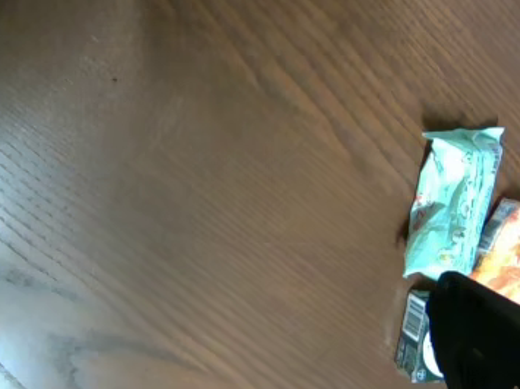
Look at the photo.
distance left right from fingers to the teal packet at (x=463, y=161)? Use cm.

18.7 centimetres right

how far is the teal packet at (x=463, y=161) in front of gripper along the direction its pointing
Use cm.

Approx. 21.7 centimetres

